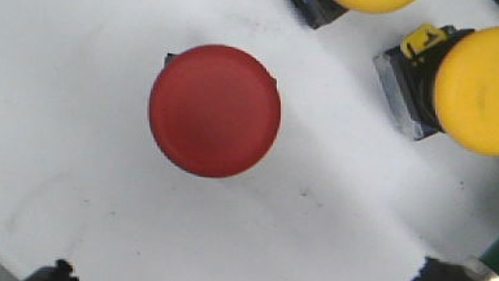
between the white matte table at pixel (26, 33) and the round glossy red mushroom-cap button which is further from camera
Reply in plain English. Answer: The farther one is the white matte table.
Check whether the width of the round glossy red mushroom-cap button is under 3 inches. Answer: yes
